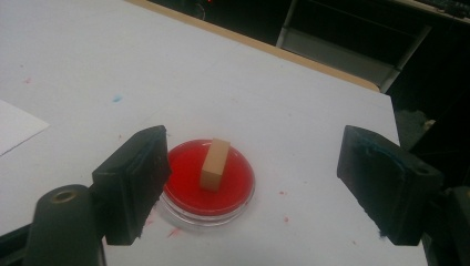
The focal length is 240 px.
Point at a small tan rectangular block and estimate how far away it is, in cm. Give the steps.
Location: (216, 157)
Edge pixels: (208, 188), (220, 140)
Size in pixels = sqrt((220 - 208)^2 + (188 - 140)^2) = 49 px
Actual size: about 3.9 cm
Depth = focal length * actual size / size in pixels = 240 * 3.9 / 49 = 19.1 cm
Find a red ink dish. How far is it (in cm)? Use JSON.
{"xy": [203, 207], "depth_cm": 17.2}
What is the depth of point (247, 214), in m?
0.194
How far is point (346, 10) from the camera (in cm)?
141.3
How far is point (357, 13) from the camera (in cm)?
140.1
